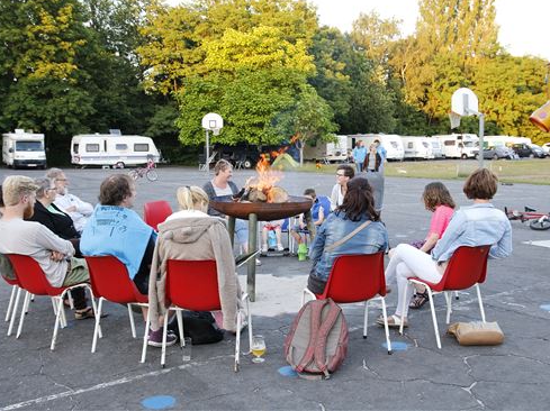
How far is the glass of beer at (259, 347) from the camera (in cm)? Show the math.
Endpoints: (260, 335), (256, 362)
Real span ≈ 22.3 cm
Apparent span = √((260 − 256)² + (362 − 335)²) = 27 px
Focal length ≈ 560 px
Distance from the camera = focal length × real span / apparent span = 560 × 22.3 / 27 = 462.5 cm
